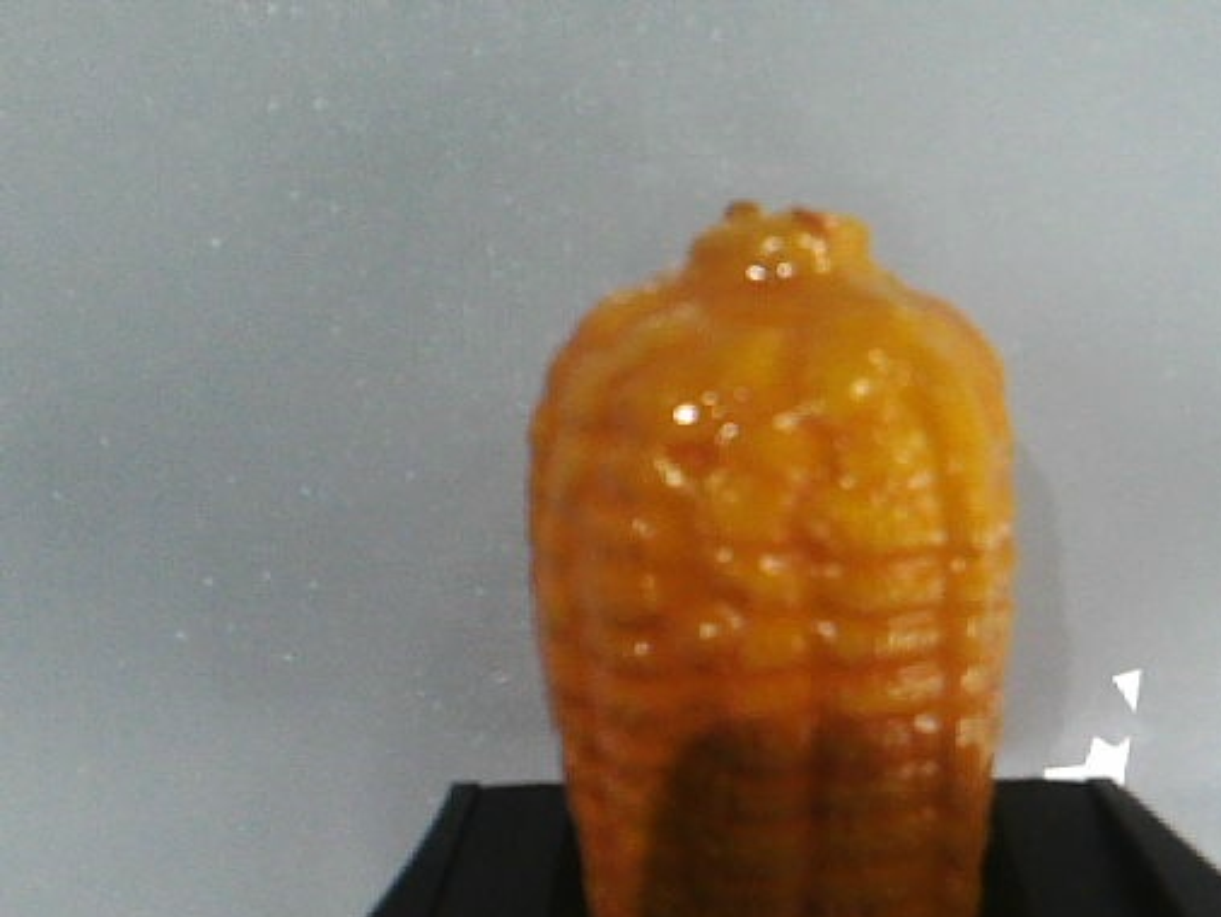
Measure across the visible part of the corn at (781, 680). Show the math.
True span ≈ 3.7 cm
Edges: (548, 680), (1000, 680)
Span in pixels = 1000 - 548 = 452 px
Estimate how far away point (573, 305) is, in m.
0.127
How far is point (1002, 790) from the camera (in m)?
0.108
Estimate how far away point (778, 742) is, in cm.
8.9
